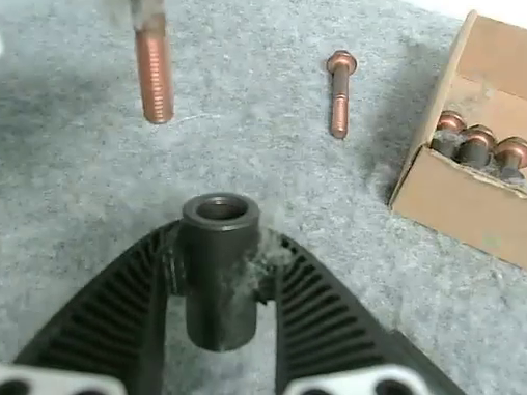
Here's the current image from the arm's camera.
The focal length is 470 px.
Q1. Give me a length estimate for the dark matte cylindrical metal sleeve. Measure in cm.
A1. 4cm.

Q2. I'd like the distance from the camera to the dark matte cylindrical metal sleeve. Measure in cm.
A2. 10cm.

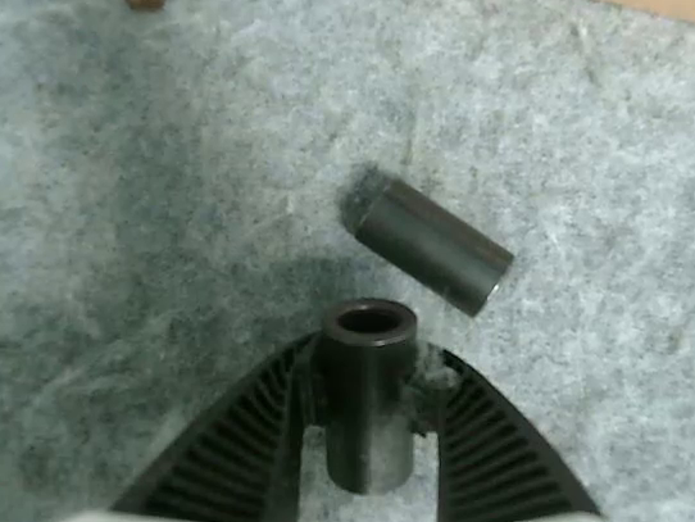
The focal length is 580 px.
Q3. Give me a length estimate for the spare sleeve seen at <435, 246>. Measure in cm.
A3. 3cm.

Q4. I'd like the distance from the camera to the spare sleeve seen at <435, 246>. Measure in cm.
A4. 13cm.

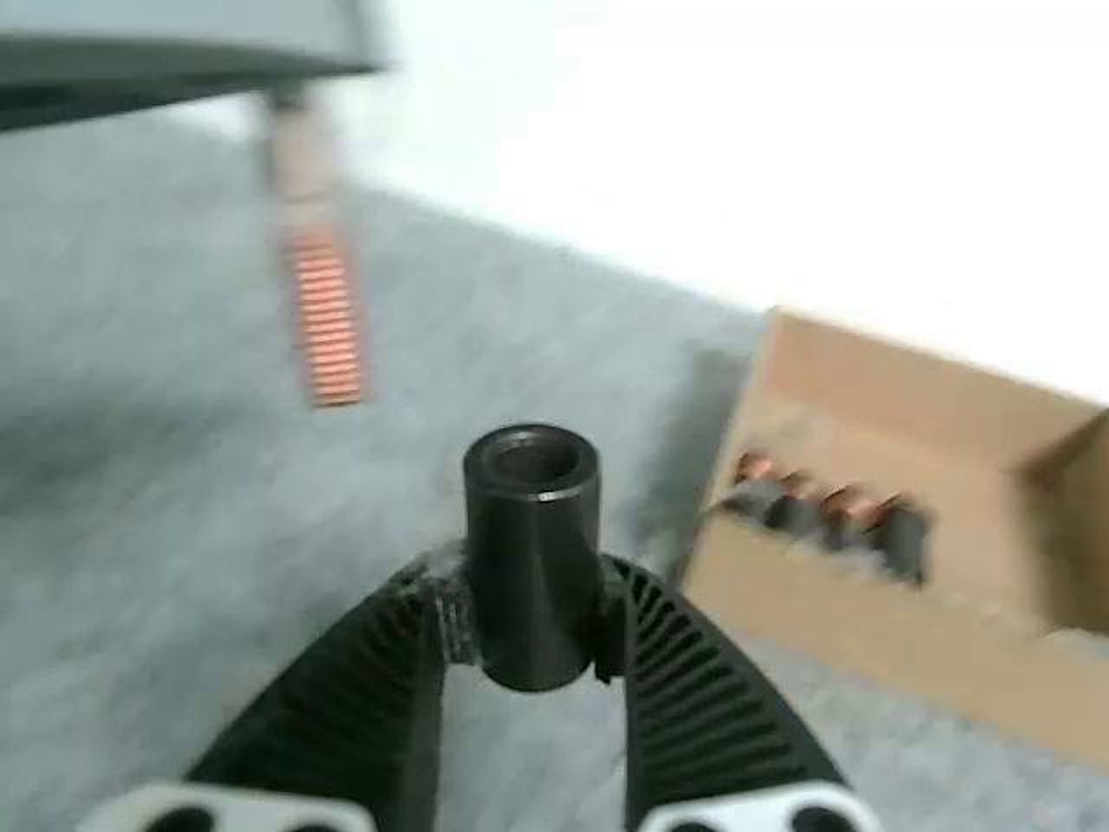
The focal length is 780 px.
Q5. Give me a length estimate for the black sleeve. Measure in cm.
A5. 4cm.

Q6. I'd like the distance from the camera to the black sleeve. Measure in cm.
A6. 10cm.

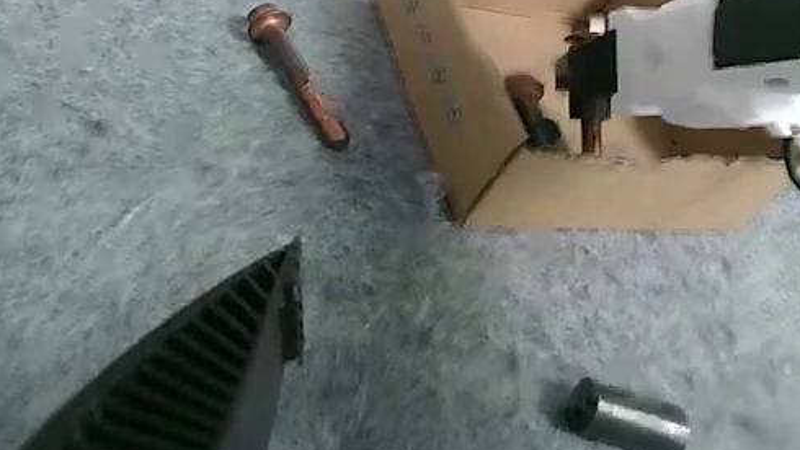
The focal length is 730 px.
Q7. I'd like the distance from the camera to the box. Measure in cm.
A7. 29cm.

